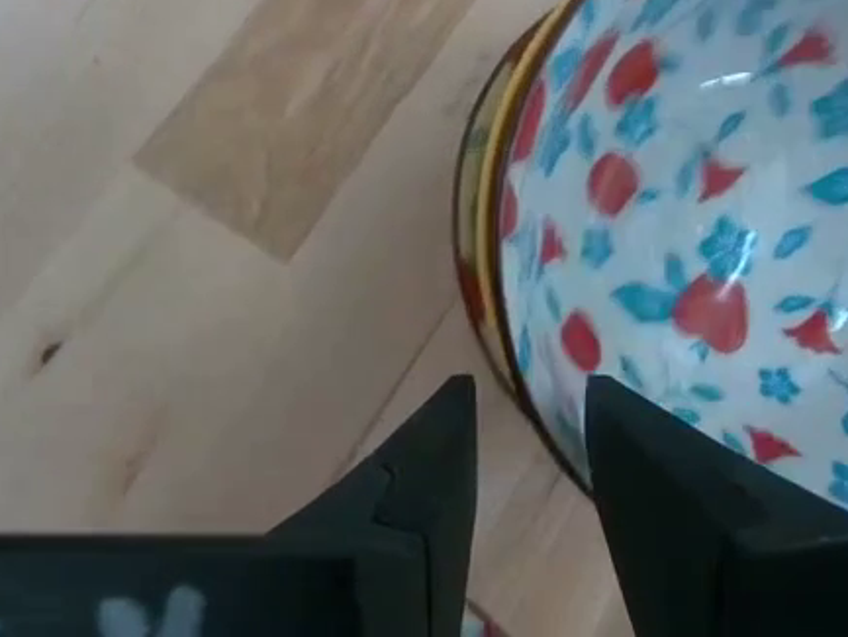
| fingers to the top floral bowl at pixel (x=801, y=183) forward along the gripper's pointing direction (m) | 0.050 |
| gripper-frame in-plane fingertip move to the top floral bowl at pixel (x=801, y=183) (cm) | 6.5 to the right, then 2.7 up |
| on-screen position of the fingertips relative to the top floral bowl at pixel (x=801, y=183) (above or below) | below |
